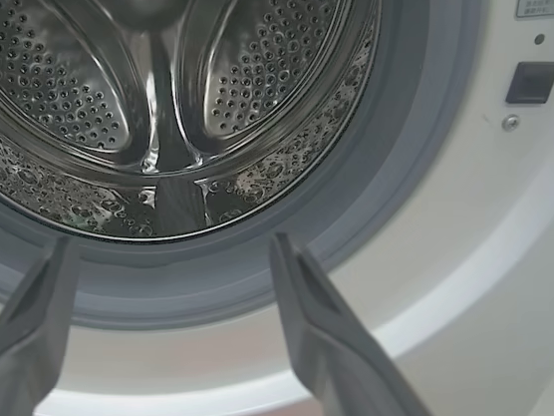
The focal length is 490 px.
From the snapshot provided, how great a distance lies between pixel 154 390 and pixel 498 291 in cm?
22.9

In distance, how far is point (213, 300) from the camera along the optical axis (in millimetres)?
315

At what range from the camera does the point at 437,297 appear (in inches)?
12.99

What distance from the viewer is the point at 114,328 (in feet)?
1.043

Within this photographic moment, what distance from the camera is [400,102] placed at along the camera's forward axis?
27.1 centimetres

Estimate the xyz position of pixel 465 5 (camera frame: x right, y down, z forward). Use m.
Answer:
(0.085, -0.093, 0.243)

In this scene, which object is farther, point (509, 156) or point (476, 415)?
point (476, 415)

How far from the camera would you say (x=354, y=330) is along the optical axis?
0.081 meters

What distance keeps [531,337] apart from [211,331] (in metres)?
0.207

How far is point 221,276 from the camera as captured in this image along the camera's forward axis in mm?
308

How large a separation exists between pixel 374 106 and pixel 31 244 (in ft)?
0.708

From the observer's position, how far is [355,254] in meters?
0.314

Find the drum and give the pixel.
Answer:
[147,13]

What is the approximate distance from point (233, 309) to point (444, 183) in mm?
146

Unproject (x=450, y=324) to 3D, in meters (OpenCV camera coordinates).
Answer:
(0.106, 0.073, 0.336)

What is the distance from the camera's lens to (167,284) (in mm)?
306
